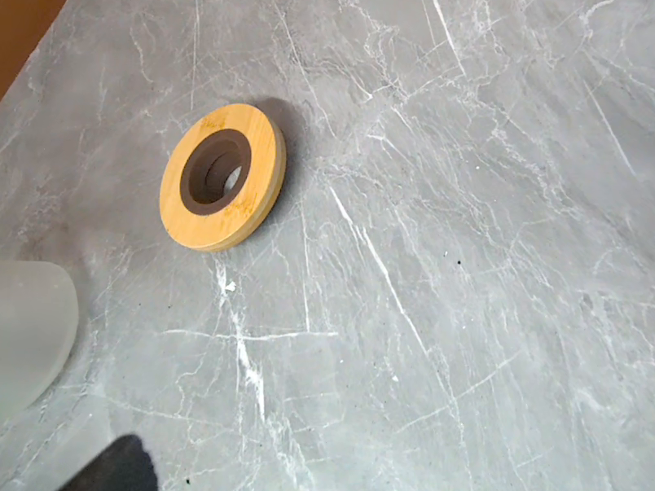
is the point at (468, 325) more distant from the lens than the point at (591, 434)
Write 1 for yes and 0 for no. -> 1
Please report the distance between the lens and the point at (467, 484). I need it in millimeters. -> 284
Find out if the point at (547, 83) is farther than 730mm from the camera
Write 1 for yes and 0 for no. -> 0
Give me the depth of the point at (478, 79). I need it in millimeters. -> 336
